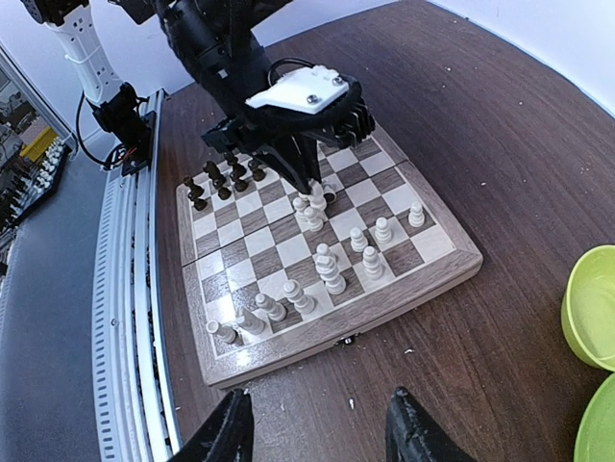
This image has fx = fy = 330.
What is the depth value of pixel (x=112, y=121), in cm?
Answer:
50.6 centimeters
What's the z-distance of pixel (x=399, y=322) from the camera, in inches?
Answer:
11.3 inches
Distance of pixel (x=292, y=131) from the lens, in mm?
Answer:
214 millimeters
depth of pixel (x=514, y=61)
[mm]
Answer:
445 millimeters
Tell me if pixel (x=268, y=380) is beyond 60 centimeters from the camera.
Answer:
No
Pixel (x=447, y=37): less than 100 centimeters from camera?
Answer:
Yes
